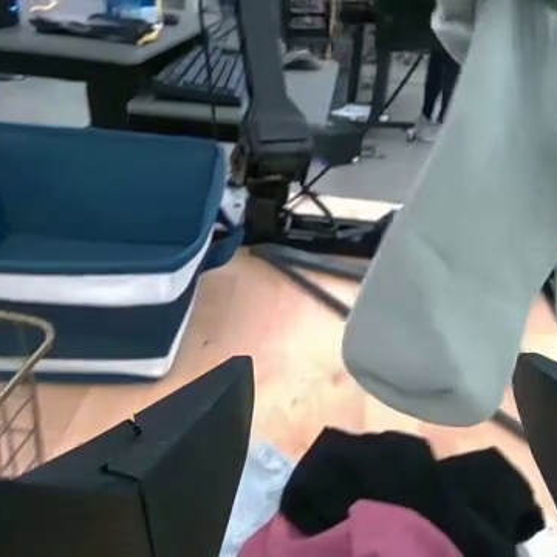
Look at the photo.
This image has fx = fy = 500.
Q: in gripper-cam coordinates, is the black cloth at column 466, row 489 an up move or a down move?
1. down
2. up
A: 1
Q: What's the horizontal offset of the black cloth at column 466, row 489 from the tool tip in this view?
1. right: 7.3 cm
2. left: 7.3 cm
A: 1
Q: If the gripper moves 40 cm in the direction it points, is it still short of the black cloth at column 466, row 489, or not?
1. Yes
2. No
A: 2
